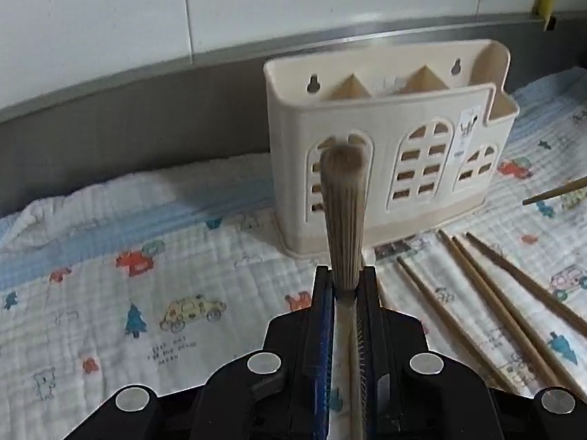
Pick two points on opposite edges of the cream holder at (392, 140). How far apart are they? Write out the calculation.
Real size ≈ 15.5 cm
Edges: (388, 45), (403, 237)
Size in pixels = sqrt((403 - 388)^2 + (237 - 45)^2) = 193 px
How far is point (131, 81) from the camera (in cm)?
30.9
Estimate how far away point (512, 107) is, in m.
0.329
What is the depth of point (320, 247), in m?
0.332
